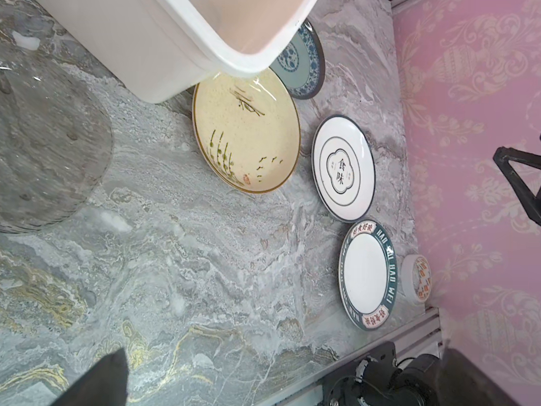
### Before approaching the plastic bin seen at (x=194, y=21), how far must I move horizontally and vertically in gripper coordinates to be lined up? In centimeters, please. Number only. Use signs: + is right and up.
[-5.9, 7.0]

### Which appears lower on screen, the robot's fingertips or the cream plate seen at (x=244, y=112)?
the robot's fingertips

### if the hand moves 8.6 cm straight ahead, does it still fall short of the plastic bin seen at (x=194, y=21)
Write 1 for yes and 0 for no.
1

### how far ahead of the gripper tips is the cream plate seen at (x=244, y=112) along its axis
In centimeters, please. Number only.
40.6

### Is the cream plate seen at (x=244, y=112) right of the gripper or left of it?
left

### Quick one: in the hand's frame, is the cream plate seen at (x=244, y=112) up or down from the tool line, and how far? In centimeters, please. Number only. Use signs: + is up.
-5.4

